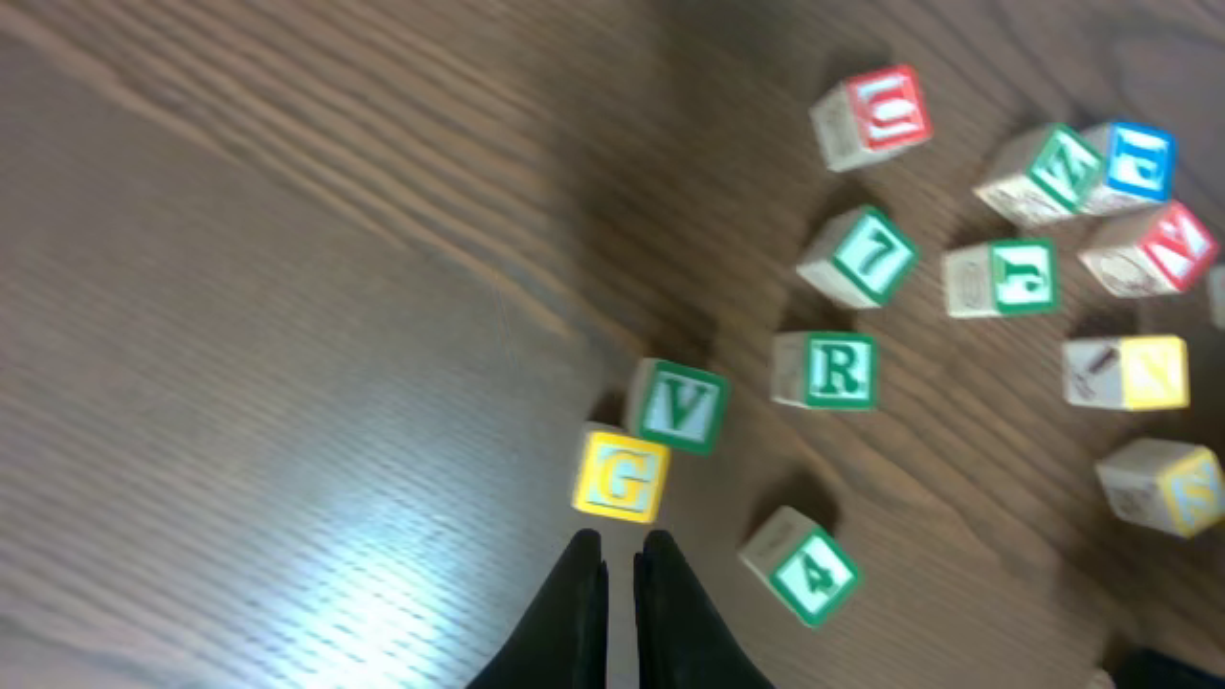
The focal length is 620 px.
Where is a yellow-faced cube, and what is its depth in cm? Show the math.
Location: (623, 466)
Endpoints: (580, 466), (663, 483)
Apparent size = √((663 - 580)² + (483 - 466)²) = 85 px
True size ≈ 3.2 cm
Depth = focal length × true size / apparent size = 620 × 3.2 / 85 = 23.3 cm
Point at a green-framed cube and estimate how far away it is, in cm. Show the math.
Location: (678, 393)
Endpoints: (666, 444), (686, 366)
Apparent size = √((686 - 666)² + (444 - 366)²) = 81 px
True size ≈ 3.0 cm
Depth = focal length × true size / apparent size = 620 × 3.0 / 81 = 23.0 cm
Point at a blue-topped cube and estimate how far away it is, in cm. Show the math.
Location: (1137, 150)
Endpoints: (1130, 123), (1130, 209)
Apparent size = 209 - 123 = 86 px
True size ≈ 3.6 cm
Depth = focal length × true size / apparent size = 620 × 3.6 / 86 = 26.0 cm
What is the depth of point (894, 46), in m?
0.281
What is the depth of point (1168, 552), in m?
0.301
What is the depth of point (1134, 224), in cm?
27.7
